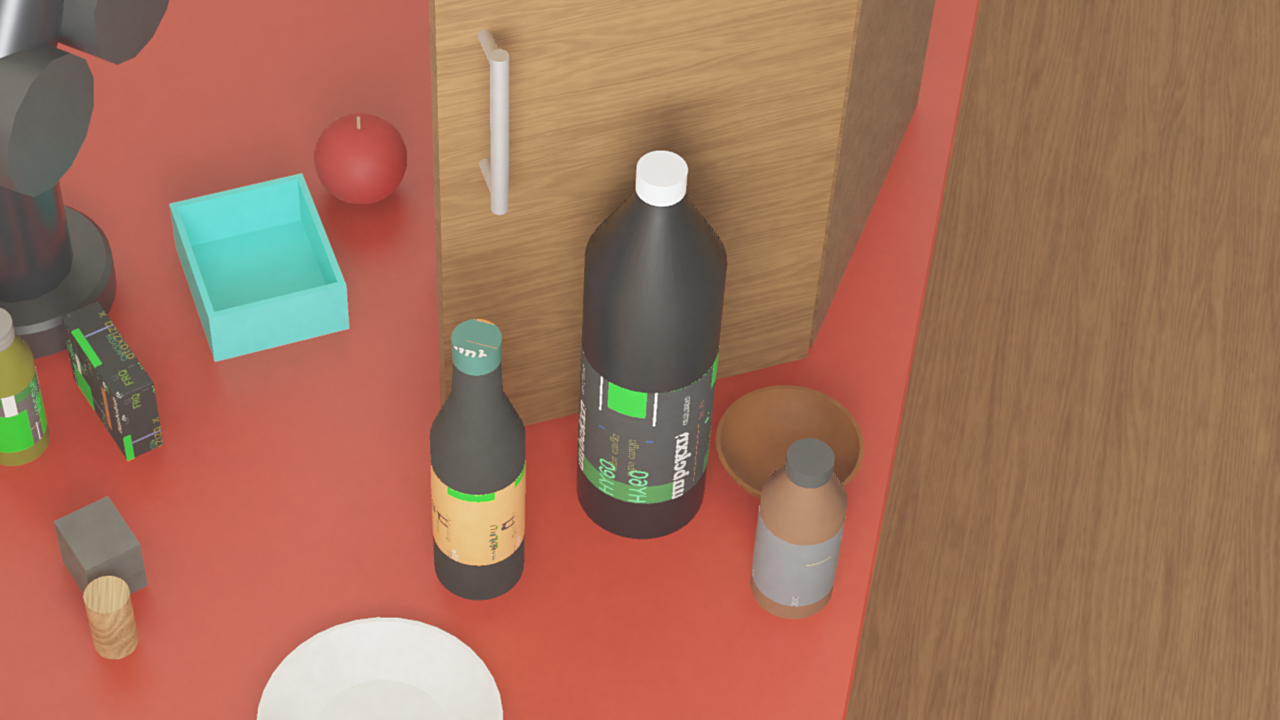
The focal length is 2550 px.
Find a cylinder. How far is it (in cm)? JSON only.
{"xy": [111, 617], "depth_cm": 160.3}
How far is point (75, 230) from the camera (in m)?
1.83
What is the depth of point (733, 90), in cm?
158.6
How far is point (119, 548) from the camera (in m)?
1.64
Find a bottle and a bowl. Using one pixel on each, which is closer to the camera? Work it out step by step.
Bottle: at (478, 472), depth: about 157.3 cm
Bowl: at (780, 423), depth: about 177.5 cm
Compare the depths: 157.3 < 177.5
Answer: bottle
